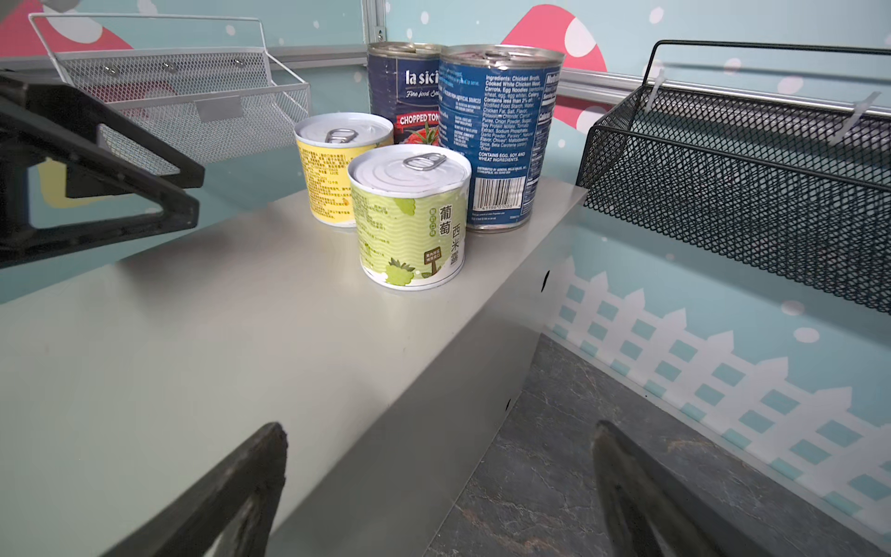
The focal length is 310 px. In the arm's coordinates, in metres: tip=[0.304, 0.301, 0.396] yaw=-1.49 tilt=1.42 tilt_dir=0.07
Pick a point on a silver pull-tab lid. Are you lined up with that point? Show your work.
Silver pull-tab lid: pixel (425, 161)
Where the gripper would land if it went straight down: (430, 495)
Gap right in the picture ≈ -0.007 m
Gap up in the picture ≈ 0.156 m
Picture right, in the arm's axes = (cos(yaw), sin(yaw)) = (cos(-1.49), sin(-1.49)) = (0.081, -0.997)
Picture up, in the arm's axes = (-sin(yaw), cos(yaw)) = (0.997, 0.081)
Move = gap right * picture right + gap up * picture up = -0.007 * (0.081, -0.997) + 0.156 * (0.997, 0.081) = (0.155, 0.020) m
New position = tip + move = (0.304, 0.301) + (0.155, 0.020) = (0.459, 0.321) m
Length of the move = sqrt(0.155^2 + 0.020^2) = 0.156 m
Lined up (within 0.02 m)? 0.156 >= 0.02, so no
